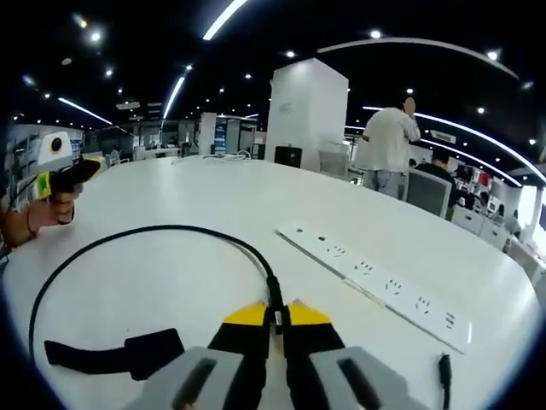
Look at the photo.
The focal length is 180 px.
[request] How far off is point (314, 73) from whoever took this picture in cm? Number only.
[reply] 204.8
[request] From the camera, how far is the long white power strip @ (375, 281) in cm? Number only.
[reply] 16.5
[request] Find a white desk and give the pixel.
[reply] (213, 189)
